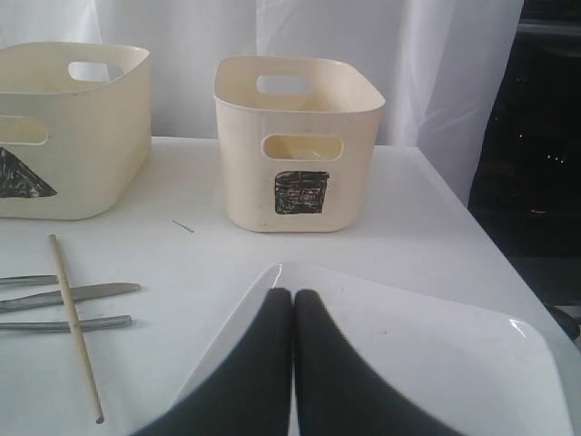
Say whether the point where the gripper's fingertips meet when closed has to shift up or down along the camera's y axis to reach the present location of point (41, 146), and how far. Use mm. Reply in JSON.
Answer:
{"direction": "up", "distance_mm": 80}

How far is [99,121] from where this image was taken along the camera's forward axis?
41.4 cm

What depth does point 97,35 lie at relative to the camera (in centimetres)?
62.8

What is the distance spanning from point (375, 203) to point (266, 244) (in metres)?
0.158

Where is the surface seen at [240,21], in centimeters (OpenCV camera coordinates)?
(-6.8, -25.2, 63.1)

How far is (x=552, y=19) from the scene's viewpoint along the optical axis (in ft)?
3.655

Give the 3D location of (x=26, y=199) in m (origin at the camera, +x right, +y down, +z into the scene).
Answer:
(-0.254, -0.002, 0.439)

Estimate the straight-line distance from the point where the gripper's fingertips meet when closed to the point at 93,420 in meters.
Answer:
0.220

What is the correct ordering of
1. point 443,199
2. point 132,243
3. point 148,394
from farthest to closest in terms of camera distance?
point 443,199 → point 132,243 → point 148,394

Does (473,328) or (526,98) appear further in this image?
(526,98)

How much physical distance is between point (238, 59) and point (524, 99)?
0.981 metres

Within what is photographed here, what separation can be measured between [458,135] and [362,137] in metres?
0.371

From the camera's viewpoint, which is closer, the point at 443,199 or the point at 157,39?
the point at 443,199

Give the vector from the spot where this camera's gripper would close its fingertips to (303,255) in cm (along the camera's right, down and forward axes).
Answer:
(1.5, 2.1, 31.5)

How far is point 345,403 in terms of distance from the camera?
67 millimetres

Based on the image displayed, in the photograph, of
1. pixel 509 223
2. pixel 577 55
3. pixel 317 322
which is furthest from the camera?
pixel 509 223

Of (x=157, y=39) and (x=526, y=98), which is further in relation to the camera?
(x=526, y=98)

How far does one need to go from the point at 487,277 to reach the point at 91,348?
34.4cm

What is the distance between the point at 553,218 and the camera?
140.5cm

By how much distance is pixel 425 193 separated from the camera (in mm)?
566

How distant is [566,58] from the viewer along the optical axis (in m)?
1.158

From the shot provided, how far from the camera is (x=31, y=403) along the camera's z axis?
0.282 m

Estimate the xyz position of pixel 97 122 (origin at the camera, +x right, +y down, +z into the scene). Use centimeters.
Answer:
(-17.4, -7.2, 41.1)

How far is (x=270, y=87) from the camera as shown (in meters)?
0.645

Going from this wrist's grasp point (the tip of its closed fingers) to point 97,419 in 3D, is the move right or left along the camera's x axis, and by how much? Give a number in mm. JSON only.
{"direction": "left", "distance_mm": 113}

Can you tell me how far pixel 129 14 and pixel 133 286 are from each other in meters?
0.414

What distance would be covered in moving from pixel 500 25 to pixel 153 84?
0.501 metres
